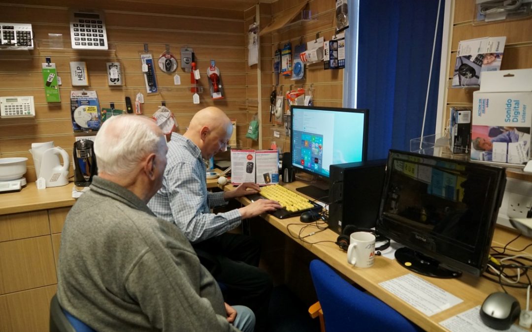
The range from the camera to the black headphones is 1.80 m.
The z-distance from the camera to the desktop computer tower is 1.86 m.
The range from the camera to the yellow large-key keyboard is 2.21 m.
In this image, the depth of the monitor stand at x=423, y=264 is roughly 1.58 m.
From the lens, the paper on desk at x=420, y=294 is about 1.40 m away.
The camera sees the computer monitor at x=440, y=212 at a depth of 1.55 m.
